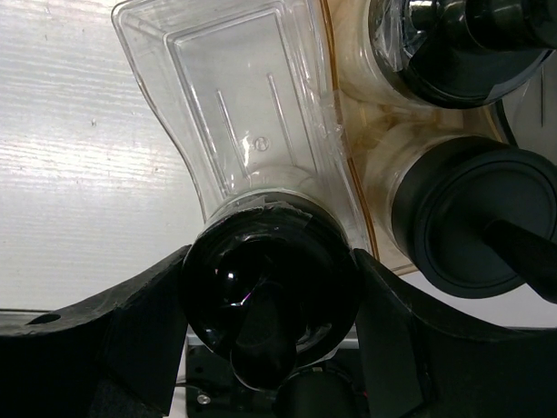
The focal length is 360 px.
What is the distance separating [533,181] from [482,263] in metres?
0.035

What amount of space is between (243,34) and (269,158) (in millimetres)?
73

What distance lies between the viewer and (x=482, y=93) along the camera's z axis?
0.112 metres

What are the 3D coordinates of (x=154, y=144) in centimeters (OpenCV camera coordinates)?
(-7.7, -4.0, 22.3)

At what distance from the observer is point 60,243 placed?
9.53 inches

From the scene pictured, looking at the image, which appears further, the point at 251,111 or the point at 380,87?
the point at 251,111

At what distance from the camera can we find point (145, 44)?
203 millimetres

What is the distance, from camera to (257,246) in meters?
0.109

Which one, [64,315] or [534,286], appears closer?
[64,315]

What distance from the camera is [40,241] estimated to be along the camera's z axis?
0.241m

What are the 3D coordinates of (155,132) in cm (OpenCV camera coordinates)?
(-7.5, -4.7, 22.0)

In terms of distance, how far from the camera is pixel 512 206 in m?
0.127

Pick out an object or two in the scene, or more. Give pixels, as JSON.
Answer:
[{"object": "clear tray", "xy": [233, 104]}]

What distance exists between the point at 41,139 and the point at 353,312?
211 millimetres

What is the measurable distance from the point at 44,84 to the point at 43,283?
0.135 metres

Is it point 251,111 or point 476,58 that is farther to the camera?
point 251,111

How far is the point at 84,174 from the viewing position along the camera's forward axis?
227 millimetres

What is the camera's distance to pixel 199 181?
9.14 inches
